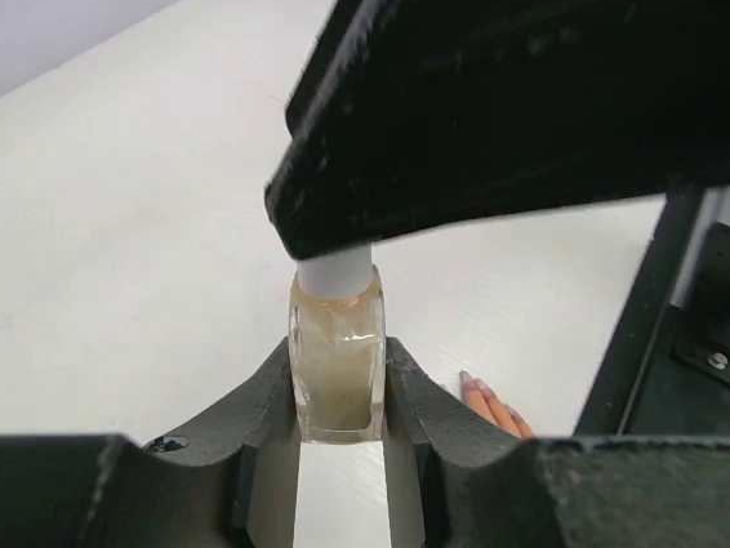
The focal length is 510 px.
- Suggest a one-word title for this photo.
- Grasping
- Pick the nearer of pixel (437, 525) and pixel (235, 408).
- pixel (437, 525)
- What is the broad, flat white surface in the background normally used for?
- It is normally used for putting things on or working at.
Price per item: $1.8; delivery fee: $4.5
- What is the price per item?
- The price per item is $1.8.
- How far is the white cap @ (335, 271) from where the picture was taken? Roughly is fine. Say it as you would aloud.
- one hundred one millimetres
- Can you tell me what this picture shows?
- A small clear container with beige contents and a white top is held between dark gripper jaws, with a pale tabletop behind it.
